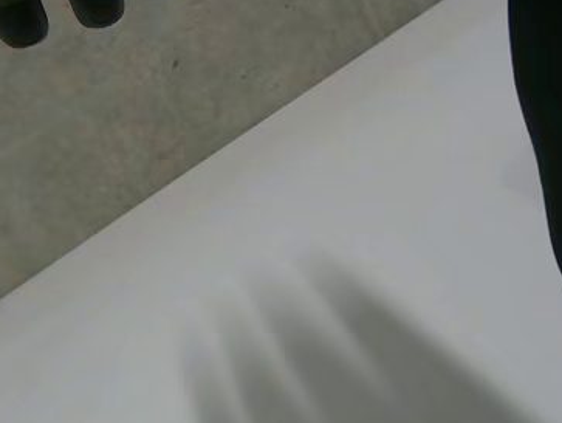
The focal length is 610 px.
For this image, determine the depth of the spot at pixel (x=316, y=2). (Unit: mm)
about 650 mm
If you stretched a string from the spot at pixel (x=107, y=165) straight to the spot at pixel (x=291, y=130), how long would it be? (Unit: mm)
about 209 mm
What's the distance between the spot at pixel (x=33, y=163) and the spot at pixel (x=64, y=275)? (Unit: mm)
about 123 mm
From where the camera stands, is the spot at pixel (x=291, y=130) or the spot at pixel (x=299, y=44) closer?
the spot at pixel (x=291, y=130)
